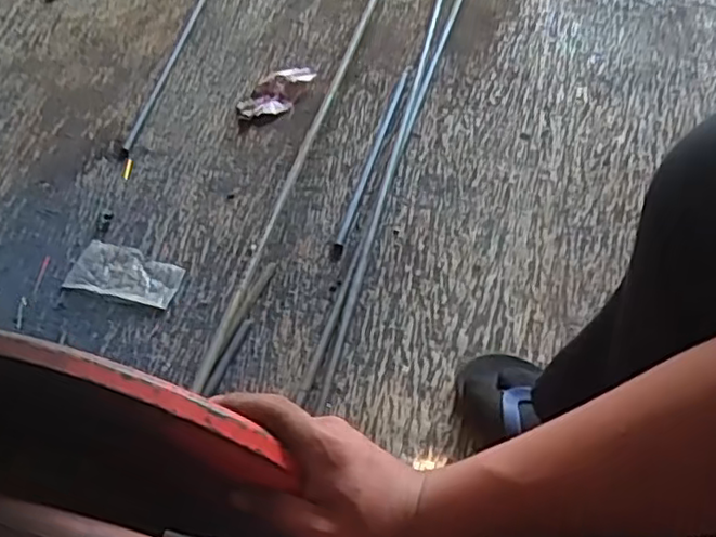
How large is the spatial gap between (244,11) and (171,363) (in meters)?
0.681

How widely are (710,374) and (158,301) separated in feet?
2.167

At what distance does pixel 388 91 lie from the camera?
3.463 feet

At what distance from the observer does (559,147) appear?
0.986m

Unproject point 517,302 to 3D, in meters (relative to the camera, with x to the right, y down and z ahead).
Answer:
(0.189, 0.040, 0.849)

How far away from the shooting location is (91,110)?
3.493ft

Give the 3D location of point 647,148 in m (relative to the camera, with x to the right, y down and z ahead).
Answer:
(0.395, -0.164, 0.984)

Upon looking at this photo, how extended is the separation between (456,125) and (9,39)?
2.578 ft

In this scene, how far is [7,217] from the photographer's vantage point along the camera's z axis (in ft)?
3.080

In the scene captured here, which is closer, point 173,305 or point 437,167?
point 173,305

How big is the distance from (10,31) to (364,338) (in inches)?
34.29

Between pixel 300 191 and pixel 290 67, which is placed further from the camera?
pixel 290 67

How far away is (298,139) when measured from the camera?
1.007 meters

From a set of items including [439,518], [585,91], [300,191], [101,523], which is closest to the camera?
[101,523]

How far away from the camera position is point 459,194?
0.944 m

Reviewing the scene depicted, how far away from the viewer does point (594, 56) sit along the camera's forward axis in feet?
3.584

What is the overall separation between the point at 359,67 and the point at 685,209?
0.745 meters

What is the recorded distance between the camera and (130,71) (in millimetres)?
1105

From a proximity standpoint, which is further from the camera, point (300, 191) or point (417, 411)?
point (300, 191)

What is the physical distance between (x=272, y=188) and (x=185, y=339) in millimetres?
248

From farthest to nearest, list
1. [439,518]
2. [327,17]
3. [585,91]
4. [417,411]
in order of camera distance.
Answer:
[327,17] → [585,91] → [417,411] → [439,518]

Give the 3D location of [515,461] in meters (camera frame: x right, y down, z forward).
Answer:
(0.082, 0.102, 0.377)

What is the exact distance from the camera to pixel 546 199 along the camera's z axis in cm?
93.7
